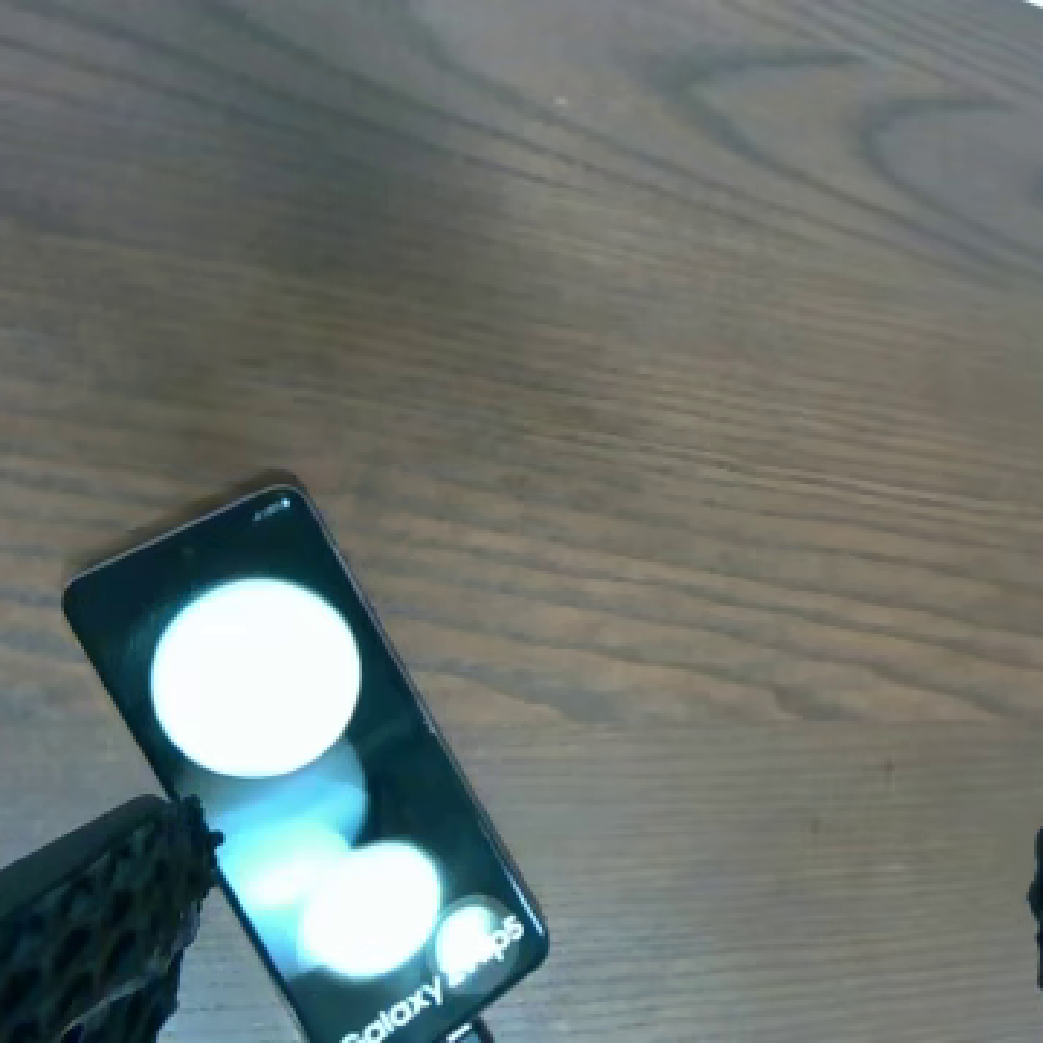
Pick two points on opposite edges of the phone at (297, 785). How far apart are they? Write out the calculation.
Physical span ≈ 6.4 cm
Endpoints: (219, 830), (428, 712)
Apparent span = √((428 − 219)² + (830 − 712)²) = 240 px
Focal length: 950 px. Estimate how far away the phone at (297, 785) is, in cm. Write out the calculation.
Depth = focal length × physical span ÷ apparent span = 950 × 6.4 ÷ 240 = 25.3 cm
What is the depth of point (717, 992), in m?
0.306
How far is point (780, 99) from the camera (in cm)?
39.2
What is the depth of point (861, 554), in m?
0.363
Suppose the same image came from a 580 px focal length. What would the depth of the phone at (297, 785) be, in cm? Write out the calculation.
Depth = focal length × physical span ÷ apparent span = 580 × 6.4 ÷ 240 = 15.5 cm
